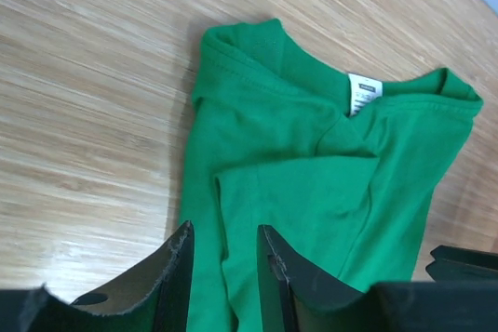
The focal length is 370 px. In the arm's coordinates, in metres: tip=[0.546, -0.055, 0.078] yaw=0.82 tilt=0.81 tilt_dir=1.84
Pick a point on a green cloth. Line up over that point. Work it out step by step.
Green cloth: pixel (278, 155)
Where the gripper would land: (179, 200)
Error right in the image ≈ 0.057 m
Error up in the image ≈ 0.022 m
Image right, in the arm's axes = (cos(yaw), sin(yaw)) = (cos(0.82), sin(0.82)) = (0.682, 0.731)
Image up, in the arm's axes = (-sin(yaw), cos(yaw)) = (-0.731, 0.682)
Move = error right * image right + error up * image up = 0.057 * (0.682, 0.731) + 0.022 * (-0.731, 0.682) = (0.023, 0.057) m
New position = tip + move = (0.546, -0.055) + (0.023, 0.057) = (0.569, 0.002) m
Length of the move = sqrt(0.023^2 + 0.057^2) = 0.061 m
Already lined up (within 0.02 m)? 0.061 >= 0.02, so no
